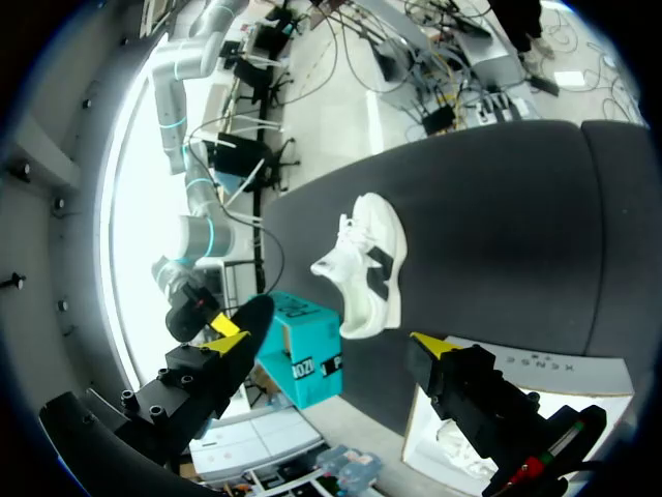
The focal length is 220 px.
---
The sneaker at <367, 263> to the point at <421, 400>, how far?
269 millimetres
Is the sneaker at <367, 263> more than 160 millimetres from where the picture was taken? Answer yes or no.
Yes
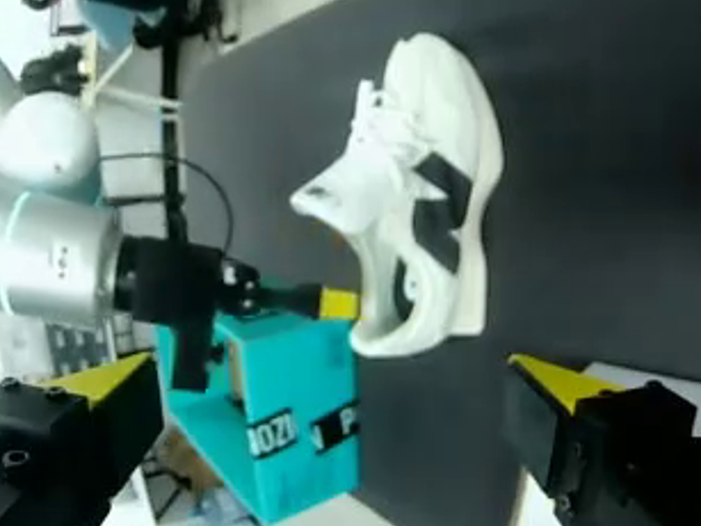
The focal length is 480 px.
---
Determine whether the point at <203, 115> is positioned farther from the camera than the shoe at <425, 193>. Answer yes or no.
Yes
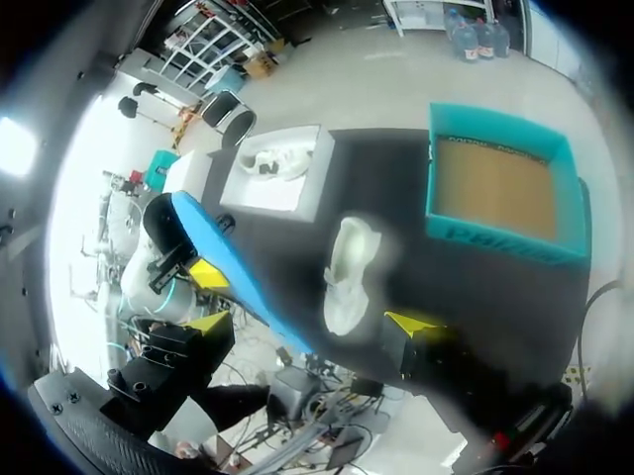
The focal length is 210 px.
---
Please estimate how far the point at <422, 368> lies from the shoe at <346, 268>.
406 millimetres
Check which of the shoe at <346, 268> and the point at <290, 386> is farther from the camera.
The point at <290, 386>
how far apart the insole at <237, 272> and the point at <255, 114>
1580 millimetres
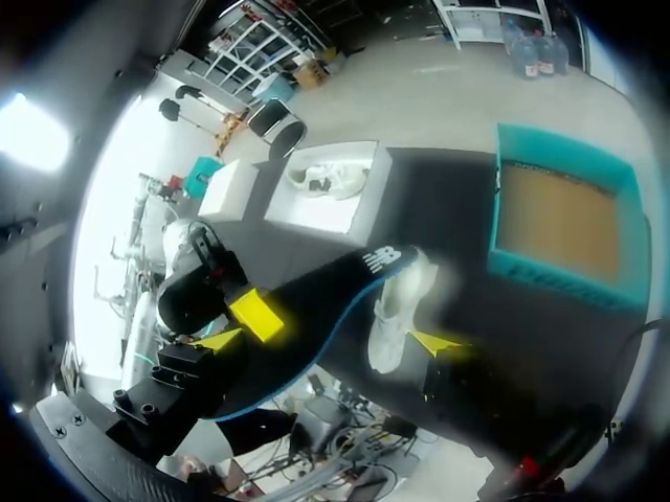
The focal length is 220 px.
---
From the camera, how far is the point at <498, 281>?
370 millimetres
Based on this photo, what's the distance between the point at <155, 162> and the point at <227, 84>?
2138 millimetres
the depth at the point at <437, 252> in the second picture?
398 millimetres
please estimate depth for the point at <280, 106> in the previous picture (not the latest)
2043 millimetres
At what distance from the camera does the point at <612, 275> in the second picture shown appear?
341 millimetres
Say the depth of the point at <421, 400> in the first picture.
289 millimetres
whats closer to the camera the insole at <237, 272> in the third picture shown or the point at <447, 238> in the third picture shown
The insole at <237, 272> in the third picture shown
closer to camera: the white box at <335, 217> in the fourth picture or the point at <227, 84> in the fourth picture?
The white box at <335, 217> in the fourth picture
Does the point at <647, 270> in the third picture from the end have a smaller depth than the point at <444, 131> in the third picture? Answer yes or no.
Yes
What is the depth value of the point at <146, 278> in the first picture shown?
2255 millimetres
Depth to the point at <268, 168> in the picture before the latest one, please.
687 millimetres
